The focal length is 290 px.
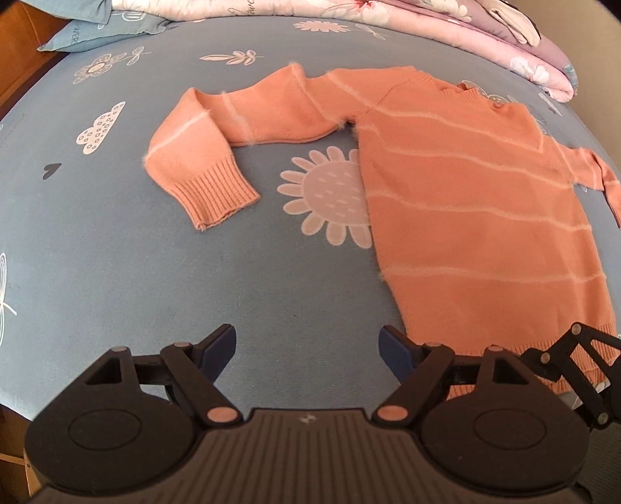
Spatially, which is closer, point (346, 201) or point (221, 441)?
point (221, 441)

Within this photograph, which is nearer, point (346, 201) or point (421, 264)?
point (421, 264)

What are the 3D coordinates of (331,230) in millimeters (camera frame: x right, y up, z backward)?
(22, 29, -280)

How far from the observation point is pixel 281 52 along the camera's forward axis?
18.40 inches

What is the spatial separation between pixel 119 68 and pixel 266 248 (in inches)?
23.61

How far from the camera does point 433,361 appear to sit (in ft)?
0.267

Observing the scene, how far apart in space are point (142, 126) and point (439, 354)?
44.0cm

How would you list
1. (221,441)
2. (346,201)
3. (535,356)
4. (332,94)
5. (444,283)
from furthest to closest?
1. (332,94)
2. (346,201)
3. (444,283)
4. (535,356)
5. (221,441)

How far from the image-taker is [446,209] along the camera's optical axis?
29.3cm

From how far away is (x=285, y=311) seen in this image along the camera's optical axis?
0.791 ft

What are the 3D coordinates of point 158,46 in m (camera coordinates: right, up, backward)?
(-0.366, 0.521, -0.491)

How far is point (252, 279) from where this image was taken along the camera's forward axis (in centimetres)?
25.1

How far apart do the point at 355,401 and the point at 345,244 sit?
143 mm

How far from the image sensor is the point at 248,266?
0.256 m

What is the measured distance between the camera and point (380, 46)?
0.541m

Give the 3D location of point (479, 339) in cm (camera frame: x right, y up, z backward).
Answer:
(16.1, -7.4, -23.3)

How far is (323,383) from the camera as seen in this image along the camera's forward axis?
217 millimetres

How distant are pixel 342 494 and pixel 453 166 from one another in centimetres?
38.1

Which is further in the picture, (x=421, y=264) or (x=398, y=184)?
(x=398, y=184)

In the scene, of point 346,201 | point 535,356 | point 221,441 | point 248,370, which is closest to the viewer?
point 221,441

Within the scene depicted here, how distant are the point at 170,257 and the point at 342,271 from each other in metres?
0.161

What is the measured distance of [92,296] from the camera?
0.741 ft

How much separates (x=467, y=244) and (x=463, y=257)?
1.9 cm
